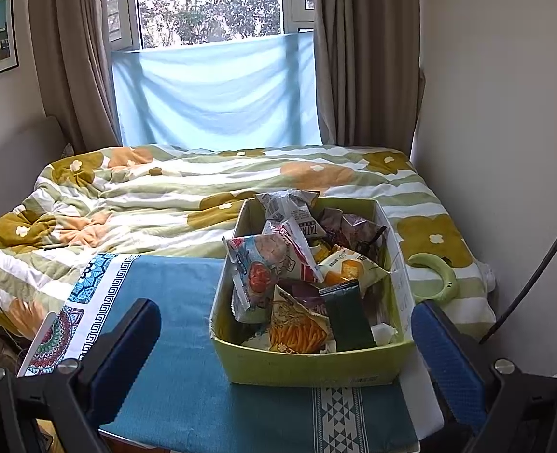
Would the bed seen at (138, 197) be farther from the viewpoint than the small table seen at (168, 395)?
yes
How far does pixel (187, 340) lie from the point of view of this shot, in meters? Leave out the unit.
0.457
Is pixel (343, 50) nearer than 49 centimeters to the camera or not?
no
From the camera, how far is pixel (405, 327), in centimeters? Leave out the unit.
33.2
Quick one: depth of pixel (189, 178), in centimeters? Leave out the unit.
118.0
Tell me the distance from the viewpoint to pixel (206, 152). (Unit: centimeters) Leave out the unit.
140.9
